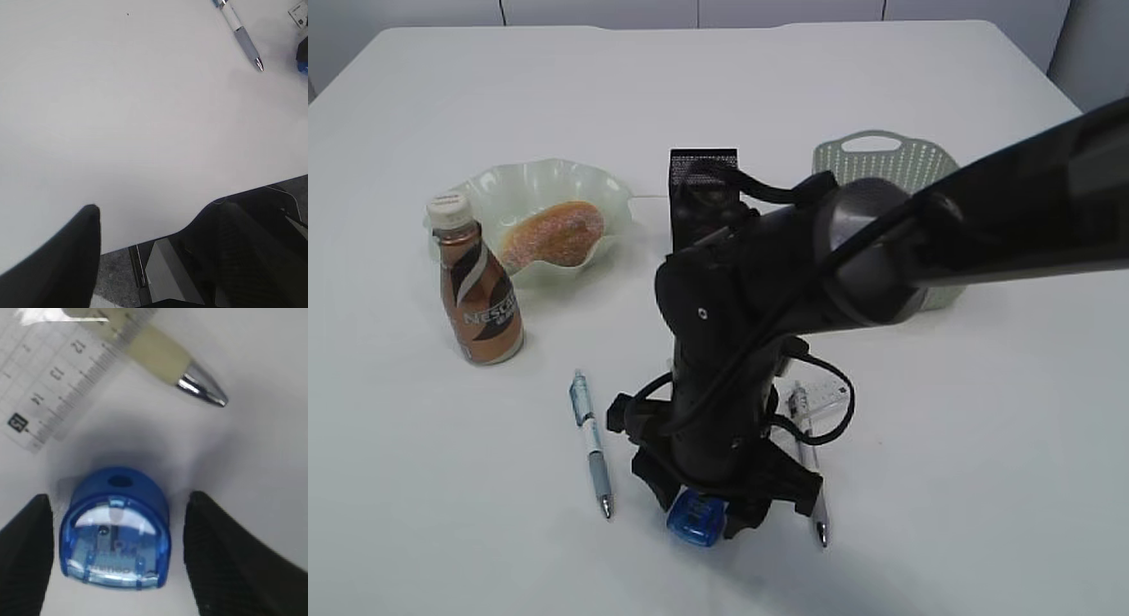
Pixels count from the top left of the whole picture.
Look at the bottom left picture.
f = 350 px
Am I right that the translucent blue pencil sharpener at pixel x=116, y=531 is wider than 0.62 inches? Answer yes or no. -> Yes.
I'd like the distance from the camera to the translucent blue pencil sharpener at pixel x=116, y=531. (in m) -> 0.113 meters.
